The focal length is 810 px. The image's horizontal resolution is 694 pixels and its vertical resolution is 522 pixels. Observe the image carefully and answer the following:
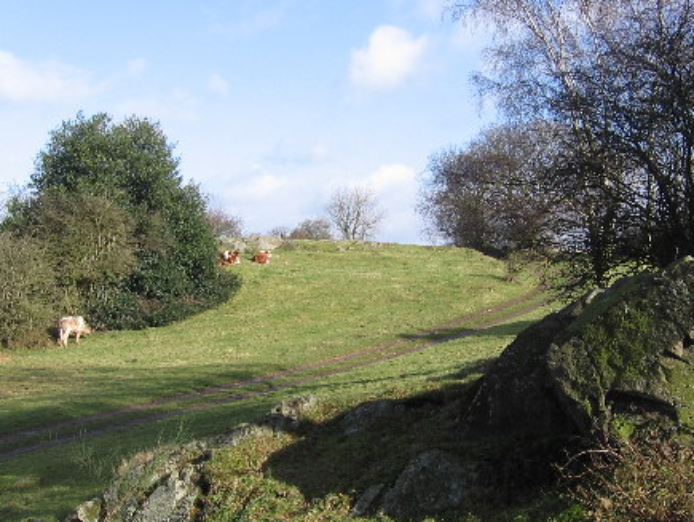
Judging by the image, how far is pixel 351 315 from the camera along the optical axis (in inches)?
1809

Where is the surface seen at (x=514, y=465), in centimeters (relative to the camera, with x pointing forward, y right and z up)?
(1020, 212, -258)

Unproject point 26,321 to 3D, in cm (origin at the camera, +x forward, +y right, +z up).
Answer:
(4157, -1654, -313)

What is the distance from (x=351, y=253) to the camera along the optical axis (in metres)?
68.8

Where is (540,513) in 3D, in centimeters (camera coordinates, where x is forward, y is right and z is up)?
(898, 215, -281)

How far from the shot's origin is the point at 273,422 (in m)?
13.9

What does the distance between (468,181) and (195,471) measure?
9.89 m

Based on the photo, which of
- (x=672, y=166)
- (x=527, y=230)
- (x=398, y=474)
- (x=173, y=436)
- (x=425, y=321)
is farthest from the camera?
(x=425, y=321)

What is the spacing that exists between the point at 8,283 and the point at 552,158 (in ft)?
107

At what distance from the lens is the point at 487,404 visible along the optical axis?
11.7 meters

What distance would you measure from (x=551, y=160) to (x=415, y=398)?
6705mm

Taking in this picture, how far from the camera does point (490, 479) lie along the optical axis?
10.2 metres

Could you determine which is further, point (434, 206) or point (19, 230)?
point (19, 230)

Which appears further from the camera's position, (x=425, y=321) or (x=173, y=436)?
(x=425, y=321)

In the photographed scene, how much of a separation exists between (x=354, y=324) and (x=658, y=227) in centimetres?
2783

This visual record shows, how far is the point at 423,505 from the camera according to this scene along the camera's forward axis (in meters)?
10.2

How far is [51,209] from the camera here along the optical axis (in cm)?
4478

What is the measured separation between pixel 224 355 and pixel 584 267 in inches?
881

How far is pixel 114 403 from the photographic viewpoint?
28911 mm

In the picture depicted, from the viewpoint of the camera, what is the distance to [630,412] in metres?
9.00

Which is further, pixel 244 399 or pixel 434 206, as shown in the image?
pixel 244 399

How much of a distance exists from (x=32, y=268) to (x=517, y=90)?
3171 centimetres

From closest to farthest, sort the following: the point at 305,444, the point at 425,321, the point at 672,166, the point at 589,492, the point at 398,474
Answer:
the point at 589,492 < the point at 398,474 < the point at 305,444 < the point at 672,166 < the point at 425,321
